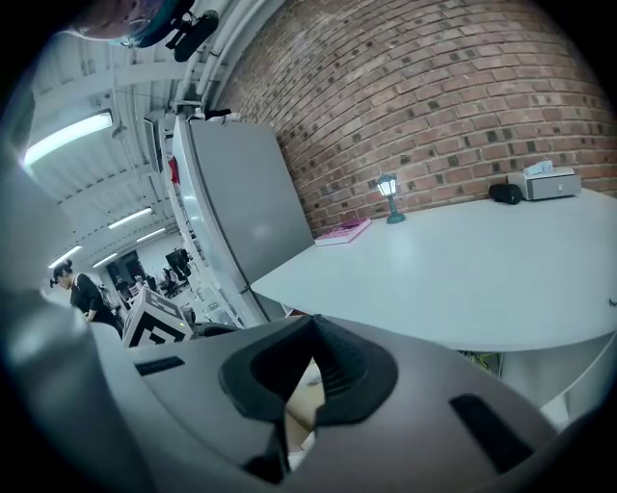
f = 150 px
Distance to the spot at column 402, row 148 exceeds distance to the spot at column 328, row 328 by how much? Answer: 39.7cm
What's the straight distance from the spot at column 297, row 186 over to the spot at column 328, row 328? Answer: 95.0cm
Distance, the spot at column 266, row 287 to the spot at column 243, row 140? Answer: 73.5cm
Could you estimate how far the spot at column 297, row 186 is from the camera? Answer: 92.0cm
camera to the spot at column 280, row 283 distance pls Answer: 37.8cm
